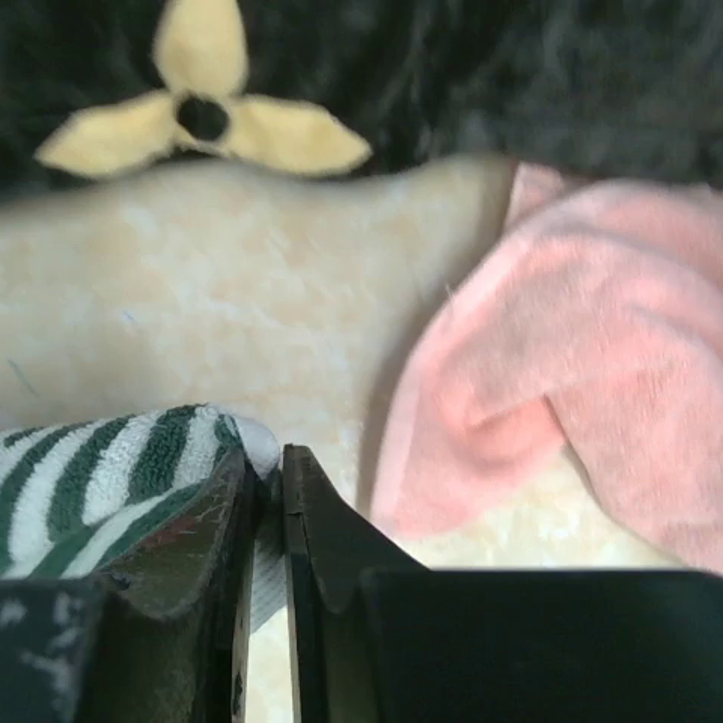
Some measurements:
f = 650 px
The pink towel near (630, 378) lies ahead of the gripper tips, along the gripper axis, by 12.0 cm.
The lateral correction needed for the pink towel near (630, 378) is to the right.
